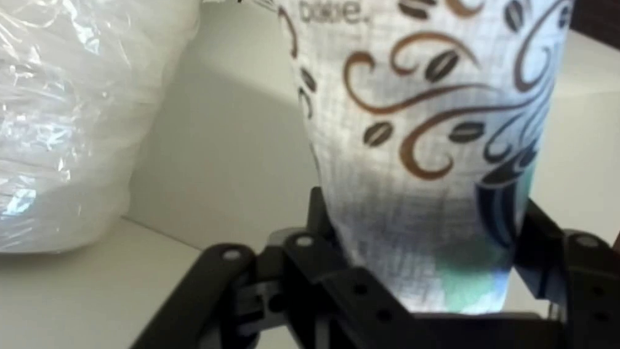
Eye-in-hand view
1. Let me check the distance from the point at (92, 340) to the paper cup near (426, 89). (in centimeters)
33.4 centimeters
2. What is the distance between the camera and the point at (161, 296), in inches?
16.7 inches
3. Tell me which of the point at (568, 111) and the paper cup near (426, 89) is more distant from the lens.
the point at (568, 111)
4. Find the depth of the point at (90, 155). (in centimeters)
37.3 centimeters
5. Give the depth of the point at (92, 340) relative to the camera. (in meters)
0.340 meters
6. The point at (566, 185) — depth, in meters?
0.486 meters
